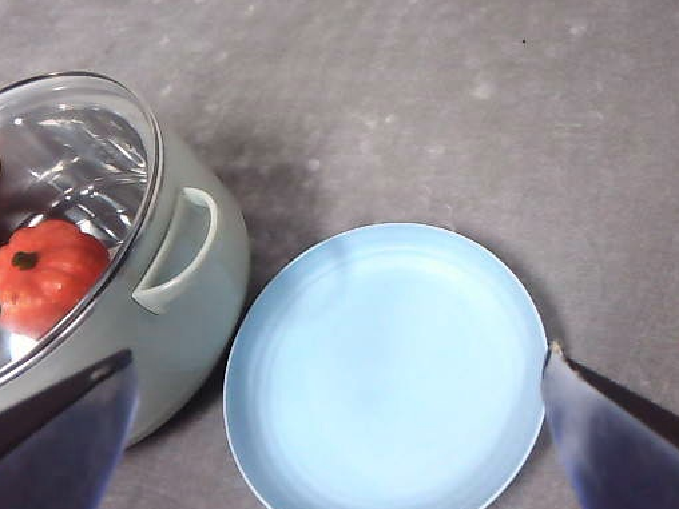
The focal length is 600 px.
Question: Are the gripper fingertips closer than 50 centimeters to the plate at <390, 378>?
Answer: Yes

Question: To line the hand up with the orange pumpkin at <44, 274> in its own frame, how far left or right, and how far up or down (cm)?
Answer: Move 18.2 centimeters to the left and 7.7 centimeters down.

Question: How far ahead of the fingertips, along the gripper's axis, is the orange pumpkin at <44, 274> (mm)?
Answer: Around 228 millimeters to go.

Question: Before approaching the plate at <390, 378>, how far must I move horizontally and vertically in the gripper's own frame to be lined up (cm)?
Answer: To center the plate at <390, 378> on the tool axis, the gripper moves 3.2 centimeters to the right and 14.0 centimeters down.

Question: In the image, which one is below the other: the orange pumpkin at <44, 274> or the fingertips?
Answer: In the image, the fingertips are below the orange pumpkin at <44, 274>.

